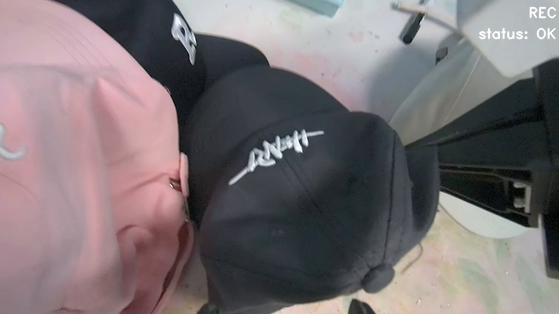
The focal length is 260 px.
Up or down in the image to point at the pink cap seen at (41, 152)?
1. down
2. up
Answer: 2. up
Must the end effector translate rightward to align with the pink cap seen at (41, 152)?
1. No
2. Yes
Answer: 1. No
